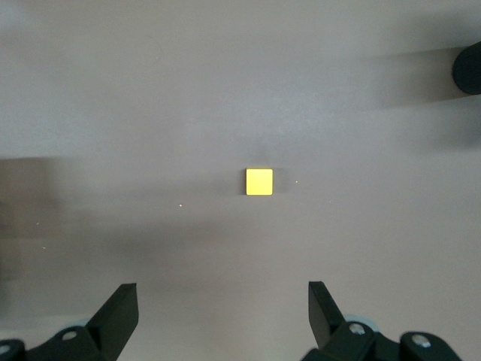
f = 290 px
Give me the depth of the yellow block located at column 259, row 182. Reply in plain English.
The depth of the yellow block located at column 259, row 182 is 0.569 m.
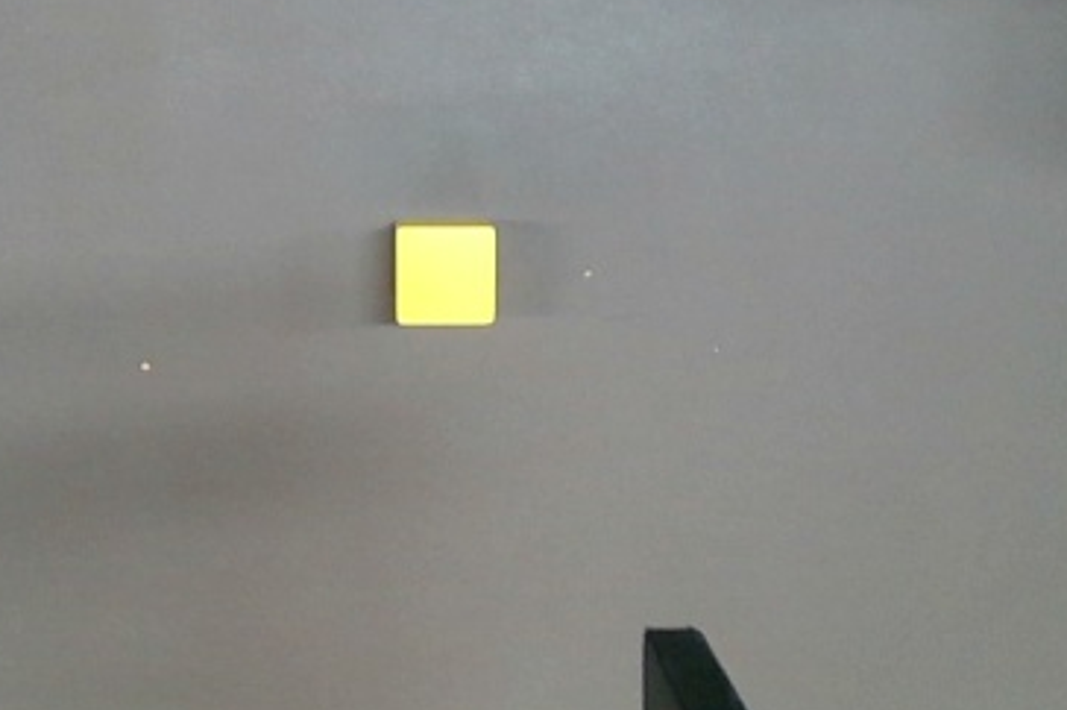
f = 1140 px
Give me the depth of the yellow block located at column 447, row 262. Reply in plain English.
The depth of the yellow block located at column 447, row 262 is 0.582 m.
